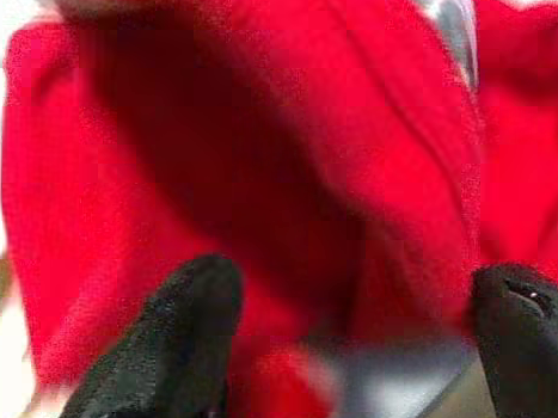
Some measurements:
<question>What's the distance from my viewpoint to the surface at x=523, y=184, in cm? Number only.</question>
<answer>17.7</answer>
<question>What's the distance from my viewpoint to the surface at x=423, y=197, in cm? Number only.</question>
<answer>7.8</answer>
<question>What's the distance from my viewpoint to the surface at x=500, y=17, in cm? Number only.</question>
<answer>19.1</answer>
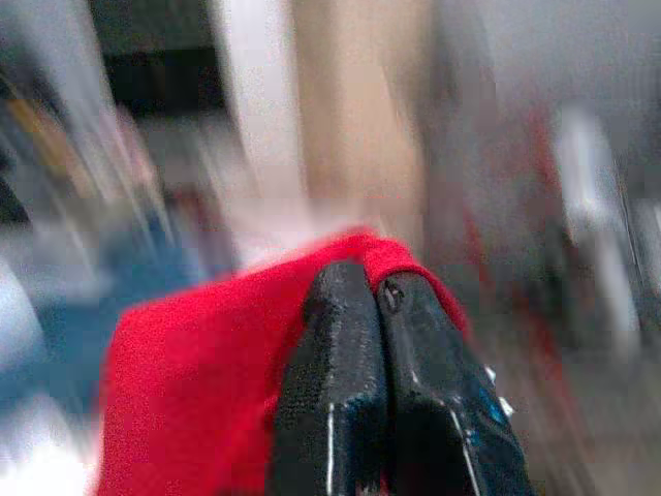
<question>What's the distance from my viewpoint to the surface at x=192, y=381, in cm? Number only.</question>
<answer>10.4</answer>
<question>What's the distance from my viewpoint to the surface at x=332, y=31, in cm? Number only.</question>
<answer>97.1</answer>
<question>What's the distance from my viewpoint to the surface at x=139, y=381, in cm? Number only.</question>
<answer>10.6</answer>
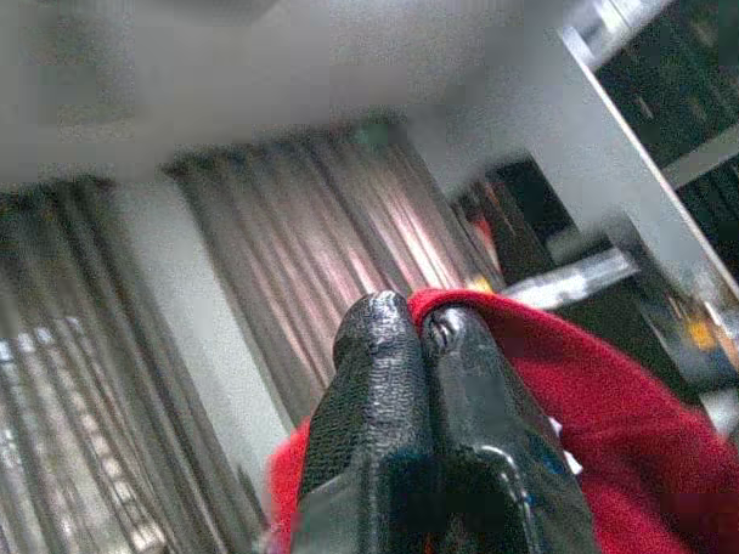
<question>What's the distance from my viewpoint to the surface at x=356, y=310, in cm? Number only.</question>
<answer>9.1</answer>
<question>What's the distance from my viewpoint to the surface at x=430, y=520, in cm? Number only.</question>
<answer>6.1</answer>
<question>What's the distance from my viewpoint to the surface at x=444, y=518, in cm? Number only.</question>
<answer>6.0</answer>
